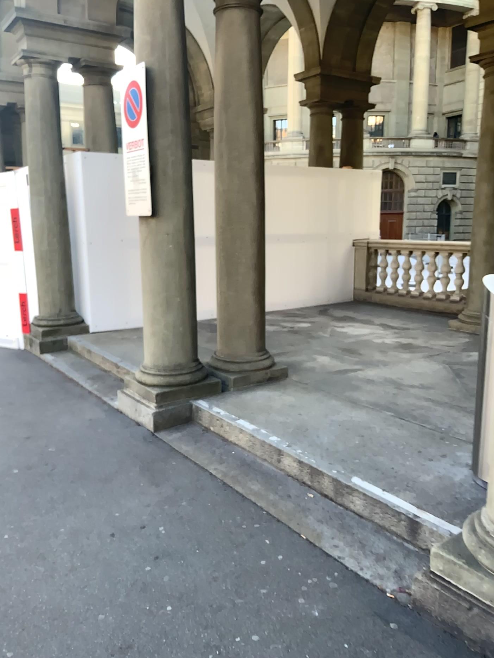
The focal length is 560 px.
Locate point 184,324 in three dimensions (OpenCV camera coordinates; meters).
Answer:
(-0.48, -0.04, 4.32)

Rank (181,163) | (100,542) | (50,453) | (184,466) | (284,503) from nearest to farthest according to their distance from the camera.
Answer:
(100,542) < (284,503) < (184,466) < (50,453) < (181,163)

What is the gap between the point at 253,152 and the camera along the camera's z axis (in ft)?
14.6

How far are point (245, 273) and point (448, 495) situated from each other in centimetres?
244

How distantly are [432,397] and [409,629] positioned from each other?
2319mm

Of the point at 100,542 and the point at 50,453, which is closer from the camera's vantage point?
the point at 100,542

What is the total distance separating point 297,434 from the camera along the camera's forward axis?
361 cm

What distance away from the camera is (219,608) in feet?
7.35

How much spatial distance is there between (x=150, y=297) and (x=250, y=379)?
3.52ft

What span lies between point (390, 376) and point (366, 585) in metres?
2.58

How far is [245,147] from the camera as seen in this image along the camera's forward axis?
440 centimetres

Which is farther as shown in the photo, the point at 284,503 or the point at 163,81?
the point at 163,81

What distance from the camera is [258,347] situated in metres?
4.74

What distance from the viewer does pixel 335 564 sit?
2.50 metres

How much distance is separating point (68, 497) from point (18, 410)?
173 centimetres

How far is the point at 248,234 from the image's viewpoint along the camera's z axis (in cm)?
453

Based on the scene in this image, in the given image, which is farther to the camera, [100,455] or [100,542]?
[100,455]

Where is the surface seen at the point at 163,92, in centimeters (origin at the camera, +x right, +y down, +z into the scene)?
(-59, -168, 397)

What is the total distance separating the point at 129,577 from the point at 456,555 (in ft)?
4.43

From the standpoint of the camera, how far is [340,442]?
11.3ft

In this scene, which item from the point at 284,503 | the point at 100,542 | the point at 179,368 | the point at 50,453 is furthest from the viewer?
the point at 179,368

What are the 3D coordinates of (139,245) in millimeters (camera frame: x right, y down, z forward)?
(-812, -637, 4258)

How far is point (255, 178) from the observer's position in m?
4.49
